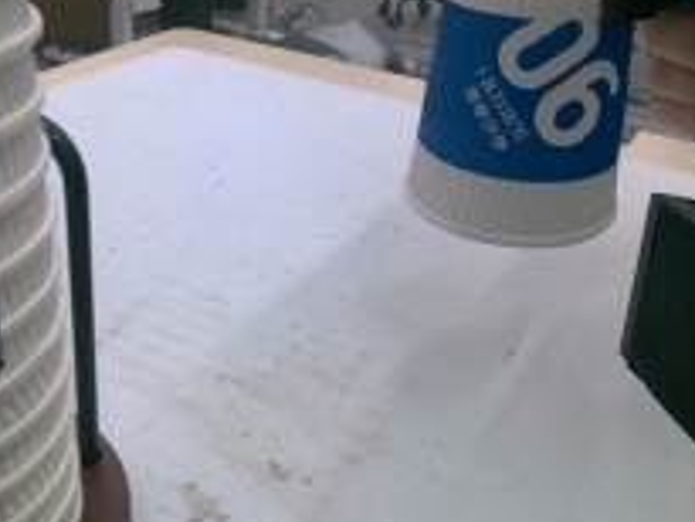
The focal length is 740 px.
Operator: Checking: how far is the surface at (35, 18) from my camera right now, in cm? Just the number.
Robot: 14.6
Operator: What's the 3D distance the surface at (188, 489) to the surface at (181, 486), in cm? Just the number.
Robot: 0.3
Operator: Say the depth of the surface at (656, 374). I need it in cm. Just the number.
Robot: 10.2
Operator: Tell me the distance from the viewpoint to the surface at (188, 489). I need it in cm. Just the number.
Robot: 24.9
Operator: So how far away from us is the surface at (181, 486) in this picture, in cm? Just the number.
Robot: 24.9
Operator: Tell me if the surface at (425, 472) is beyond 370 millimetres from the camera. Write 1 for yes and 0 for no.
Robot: 0
